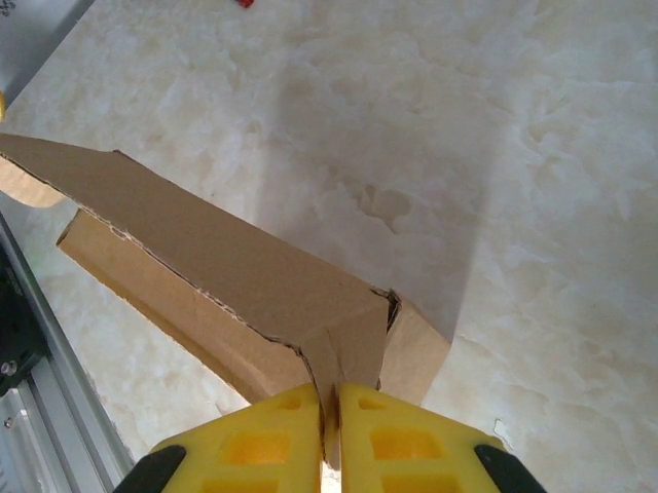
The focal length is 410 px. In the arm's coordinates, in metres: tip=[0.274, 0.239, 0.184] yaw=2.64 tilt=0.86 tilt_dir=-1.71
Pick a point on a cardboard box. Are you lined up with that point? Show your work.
Cardboard box: at (272, 317)
Where the gripper would land, going straight down: (438, 395)
Error right in the image ≈ -0.007 m
Error up in the image ≈ 0.018 m
Image right, in the arm's axes = (cos(yaw), sin(yaw)) = (cos(2.64), sin(2.64)) = (-0.877, 0.481)
Image up, in the arm's axes = (-sin(yaw), cos(yaw)) = (-0.481, -0.877)
Move = error right × image right + error up × image up = -0.007 × (-0.877, 0.481) + 0.018 × (-0.481, -0.877) = (-0.003, -0.019) m
Target = tip + move = (0.274, 0.239) + (-0.003, -0.019) = (0.271, 0.220) m
Distance to move = √((-0.003)² + (-0.019)²) = 0.019 m
Lined up (within 0.02 m)? 0.019 < 0.02, so yes
